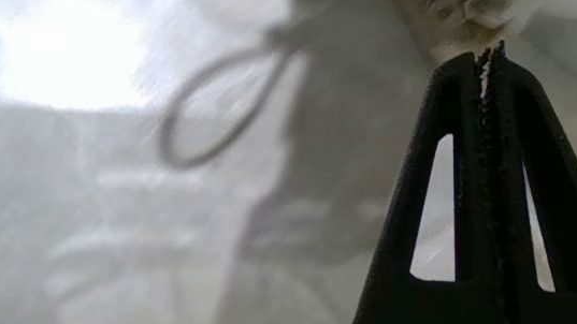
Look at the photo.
Q: Estimate depth: point 289,212.
A) 25 centimetres
B) 90 centimetres
C) 170 centimetres
D) 48 centimetres
A: D) 48 centimetres
Q: Point 257,197 — depth?
A) 47 centimetres
B) 23 centimetres
A: A) 47 centimetres
Q: Point 190,299 from point 289,212, distance?
A) 5 centimetres
B) 19 centimetres
C) 10 centimetres
D) 3 centimetres
A: C) 10 centimetres
Q: I want to know how far point 312,220 is from the camera.
A) 48 centimetres
B) 25 centimetres
A: A) 48 centimetres
Q: Compute the depth of point 269,140 in camera coordinates.
A) 45 centimetres
B) 13 centimetres
C) 7 centimetres
D) 24 centimetres
A: A) 45 centimetres
Q: What is the distance between point 70,151 and point 257,197, measured point to point?
A) 25 centimetres
B) 12 centimetres
C) 55 centimetres
A: B) 12 centimetres
Q: Camera-to-point 190,299 range?
A) 72 centimetres
B) 101 centimetres
C) 51 centimetres
A: C) 51 centimetres
Q: Depth of point 326,200 from the viewer?
A) 223 centimetres
B) 486 centimetres
C) 102 centimetres
D) 47 centimetres
A: D) 47 centimetres
